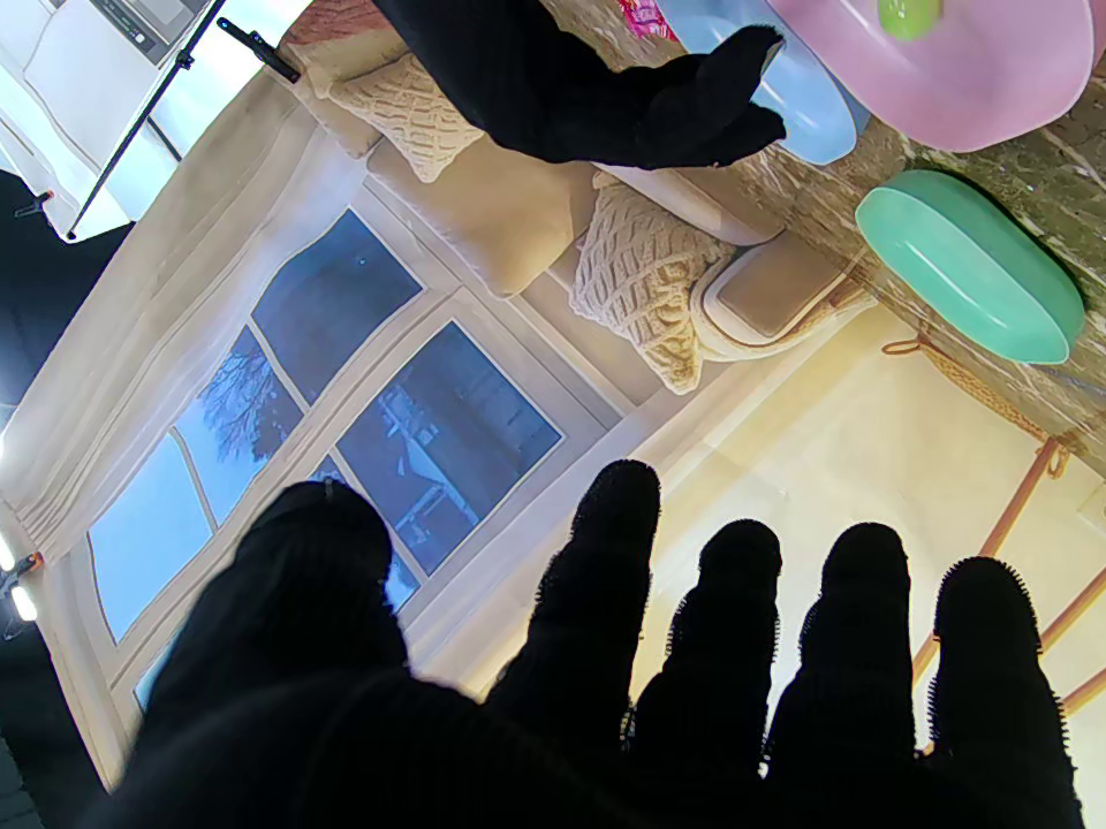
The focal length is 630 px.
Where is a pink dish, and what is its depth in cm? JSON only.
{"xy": [983, 82], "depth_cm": 20.4}
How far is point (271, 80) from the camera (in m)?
0.980
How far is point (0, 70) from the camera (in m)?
1.549
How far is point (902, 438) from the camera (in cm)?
55.9
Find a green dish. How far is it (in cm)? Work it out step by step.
Position in the image: (941, 234)
Opposite edges: (887, 184), (1068, 354)
Apparent size = sqrt((1068 - 887)^2 + (354 - 184)^2) = 248 px
Real size: about 12.4 cm
Depth = focal length * real size / apparent size = 630 * 12.4 / 248 = 31.5 cm
